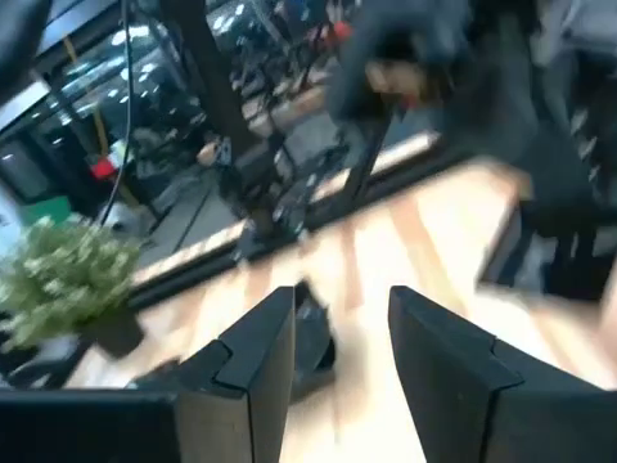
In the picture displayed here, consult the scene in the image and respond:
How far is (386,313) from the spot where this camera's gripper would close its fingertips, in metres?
0.310

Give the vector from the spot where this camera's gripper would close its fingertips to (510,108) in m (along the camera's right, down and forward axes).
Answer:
(0.091, -0.081, 0.098)

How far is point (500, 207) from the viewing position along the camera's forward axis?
1.508 ft

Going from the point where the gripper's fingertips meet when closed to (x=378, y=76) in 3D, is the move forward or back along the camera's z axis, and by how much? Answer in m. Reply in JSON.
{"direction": "forward", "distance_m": 0.109}

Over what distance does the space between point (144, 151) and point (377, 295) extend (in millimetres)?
4382

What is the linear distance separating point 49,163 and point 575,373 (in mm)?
5196

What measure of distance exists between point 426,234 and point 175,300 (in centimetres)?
42.6

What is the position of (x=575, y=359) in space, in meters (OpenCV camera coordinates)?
(0.177, 0.085, 0.274)

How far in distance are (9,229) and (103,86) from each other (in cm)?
173.8

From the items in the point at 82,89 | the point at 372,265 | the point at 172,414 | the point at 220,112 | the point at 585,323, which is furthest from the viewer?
the point at 82,89

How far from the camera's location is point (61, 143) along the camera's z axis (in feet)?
14.375

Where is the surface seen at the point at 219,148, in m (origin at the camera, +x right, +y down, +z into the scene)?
(-0.126, -0.116, 0.585)

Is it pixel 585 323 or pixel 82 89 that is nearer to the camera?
pixel 585 323

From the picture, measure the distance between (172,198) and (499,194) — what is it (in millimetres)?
4399

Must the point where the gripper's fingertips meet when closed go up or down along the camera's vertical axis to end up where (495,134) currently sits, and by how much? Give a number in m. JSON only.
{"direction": "up", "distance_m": 0.069}

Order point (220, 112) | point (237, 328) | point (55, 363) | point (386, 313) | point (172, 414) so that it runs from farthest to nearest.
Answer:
point (55, 363) > point (220, 112) > point (386, 313) > point (237, 328) > point (172, 414)

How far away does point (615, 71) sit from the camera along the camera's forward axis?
526mm

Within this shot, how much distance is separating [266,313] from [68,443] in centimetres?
5.3

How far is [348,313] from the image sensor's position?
1.428ft

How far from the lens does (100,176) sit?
452.8 centimetres

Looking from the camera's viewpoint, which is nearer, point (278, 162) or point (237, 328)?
point (237, 328)

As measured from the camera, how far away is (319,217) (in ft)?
2.059

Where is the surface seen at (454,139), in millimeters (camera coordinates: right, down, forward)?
(76, -48, 217)

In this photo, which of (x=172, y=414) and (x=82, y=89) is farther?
(x=82, y=89)

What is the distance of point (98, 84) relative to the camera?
416.5cm

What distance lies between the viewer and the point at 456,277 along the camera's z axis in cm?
39.9

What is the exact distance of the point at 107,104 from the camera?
4.244 metres
